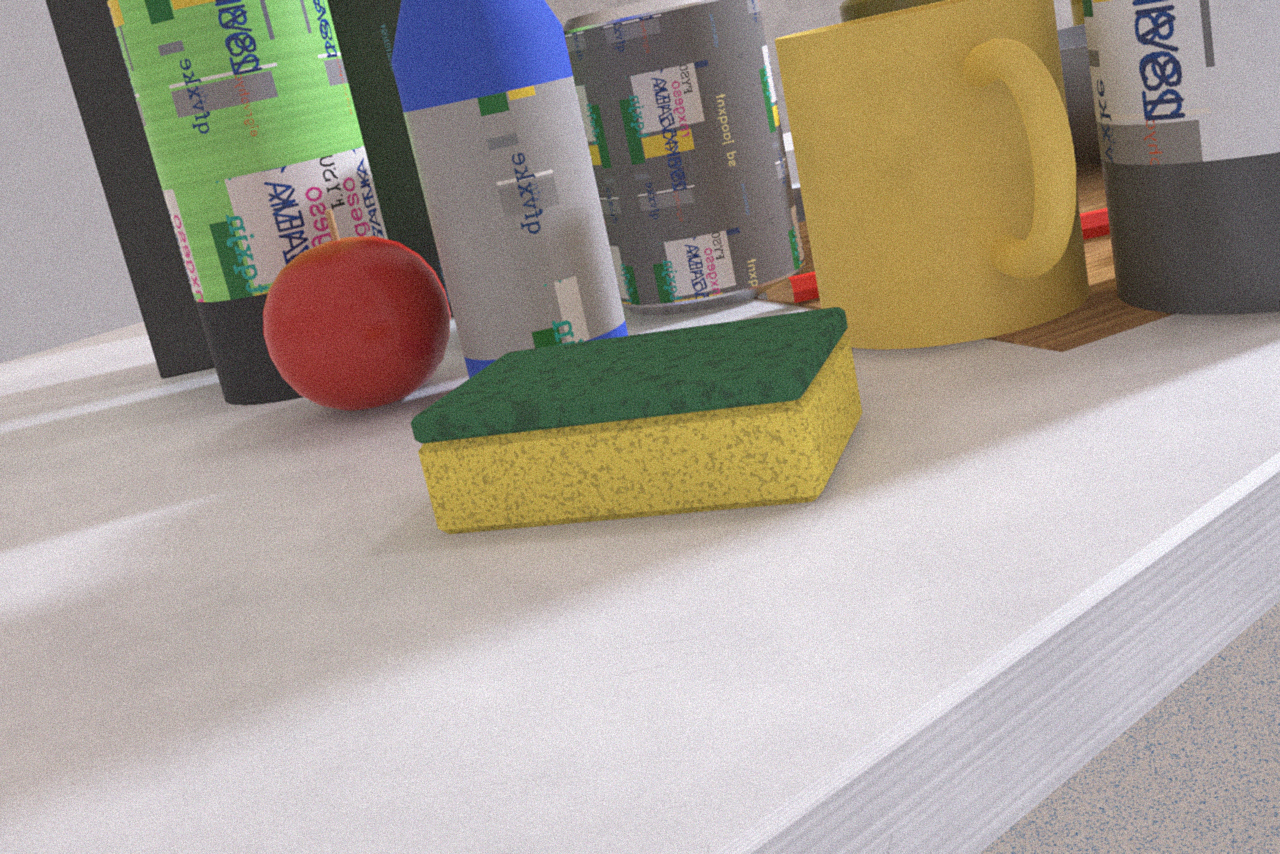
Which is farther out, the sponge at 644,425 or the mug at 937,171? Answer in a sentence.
Ranking the sponge at 644,425 and the mug at 937,171 by depth, the farther comes out as the mug.
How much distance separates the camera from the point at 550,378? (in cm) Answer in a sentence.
From where the picture was taken, the point at 550,378 is about 32.7 centimeters away.
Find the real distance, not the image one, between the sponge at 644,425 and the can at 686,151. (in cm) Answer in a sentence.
In the real scene, the sponge at 644,425 and the can at 686,151 are separated by 21.8 centimeters, point to point.
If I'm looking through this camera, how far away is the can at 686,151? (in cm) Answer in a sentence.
Seen from the camera, the can at 686,151 lies at a depth of 49.4 centimeters.
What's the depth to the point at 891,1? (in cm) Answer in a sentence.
The range from the camera to the point at 891,1 is 52.8 centimeters.
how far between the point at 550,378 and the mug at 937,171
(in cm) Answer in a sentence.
The distance of the point at 550,378 from the mug at 937,171 is about 12.7 centimeters.
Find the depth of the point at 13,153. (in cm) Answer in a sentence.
Measured from the camera, the point at 13,153 is 351.1 centimeters away.
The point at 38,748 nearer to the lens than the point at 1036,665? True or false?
false
